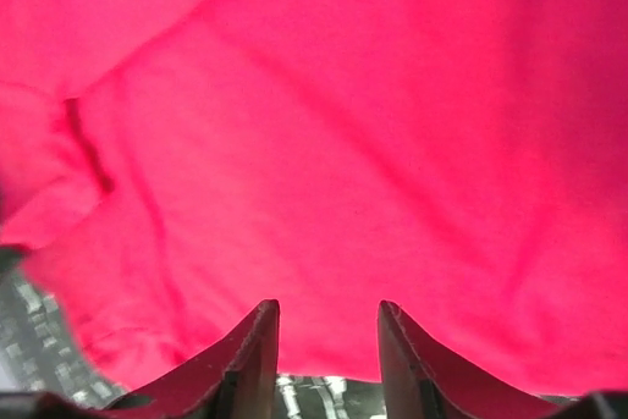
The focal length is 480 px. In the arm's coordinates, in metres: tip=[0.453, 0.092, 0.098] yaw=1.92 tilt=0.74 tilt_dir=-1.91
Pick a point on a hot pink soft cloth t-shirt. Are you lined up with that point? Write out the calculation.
Hot pink soft cloth t-shirt: pixel (469, 139)
Where the gripper would land if lowered vertically: (437, 228)
Error right in the picture ≈ 0.012 m
Error up in the picture ≈ 0.040 m
Picture right, in the arm's axes = (cos(yaw), sin(yaw)) = (cos(1.92), sin(1.92)) = (-0.342, 0.940)
Picture up, in the arm's axes = (-sin(yaw), cos(yaw)) = (-0.940, -0.342)
Move = error right * picture right + error up * picture up = 0.012 * (-0.342, 0.940) + 0.040 * (-0.940, -0.342) = (-0.042, -0.002) m
New position = tip + move = (0.453, 0.092) + (-0.042, -0.002) = (0.411, 0.090) m
Length of the move = sqrt((-0.042)^2 + (-0.002)^2) = 0.042 m
Lined up (within 0.02 m)? 0.042 >= 0.02, so no
